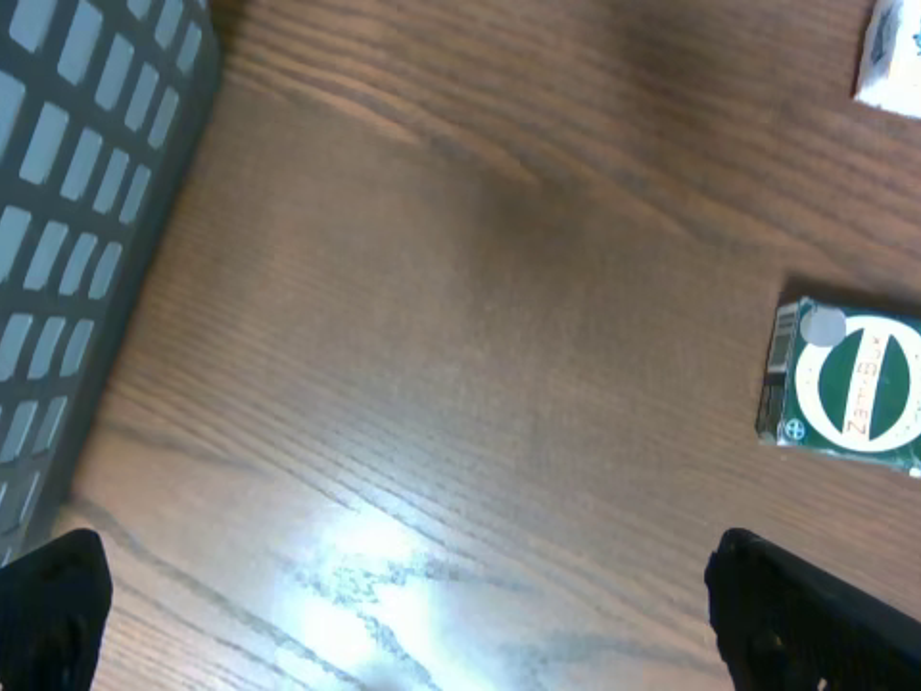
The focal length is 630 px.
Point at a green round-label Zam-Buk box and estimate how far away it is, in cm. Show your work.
Location: (860, 361)
Edge pixels: (844, 457), (871, 311)
Size in the image = sqrt((871 - 844)^2 + (457 - 311)^2) = 148 px
Physical size: about 6.1 cm
Distance = focal length * physical size / size in the image = 630 * 6.1 / 148 = 26.0 cm
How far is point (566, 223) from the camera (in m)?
0.299
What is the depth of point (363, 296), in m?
0.310
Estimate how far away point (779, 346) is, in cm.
27.4
